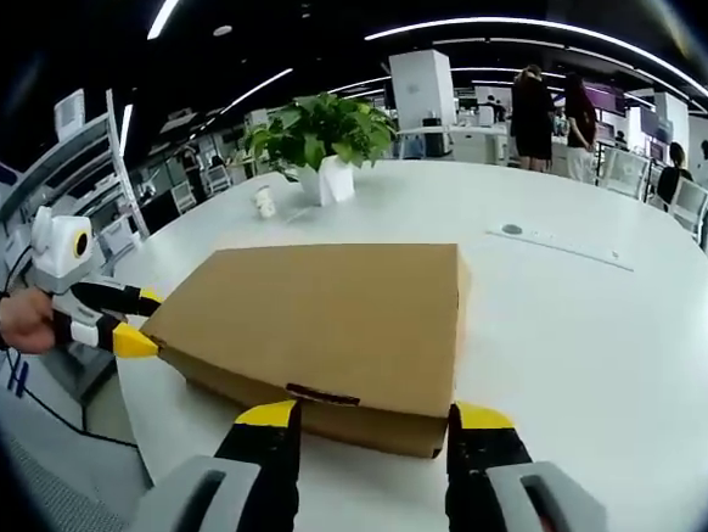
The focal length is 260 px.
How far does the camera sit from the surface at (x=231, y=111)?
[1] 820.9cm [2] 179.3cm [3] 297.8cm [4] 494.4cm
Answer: 4
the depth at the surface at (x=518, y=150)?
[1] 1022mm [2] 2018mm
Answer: 2
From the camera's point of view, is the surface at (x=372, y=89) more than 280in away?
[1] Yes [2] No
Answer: 2
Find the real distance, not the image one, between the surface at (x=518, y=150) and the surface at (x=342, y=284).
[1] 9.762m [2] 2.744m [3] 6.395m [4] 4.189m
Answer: 2
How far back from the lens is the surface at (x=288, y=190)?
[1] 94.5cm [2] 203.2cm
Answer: 1
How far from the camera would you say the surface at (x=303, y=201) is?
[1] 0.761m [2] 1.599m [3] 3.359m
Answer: 1
